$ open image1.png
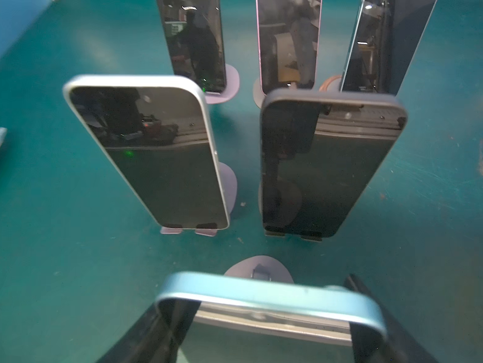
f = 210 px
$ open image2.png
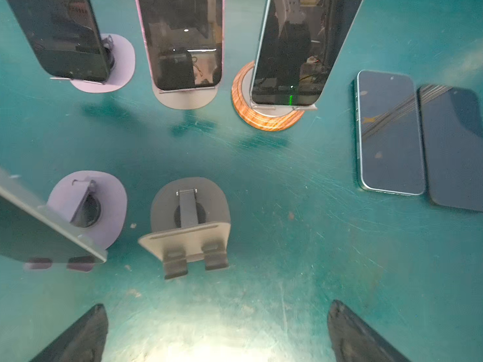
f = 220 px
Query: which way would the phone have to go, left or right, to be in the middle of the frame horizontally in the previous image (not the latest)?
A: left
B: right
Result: B
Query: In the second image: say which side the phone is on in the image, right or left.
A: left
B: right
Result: B
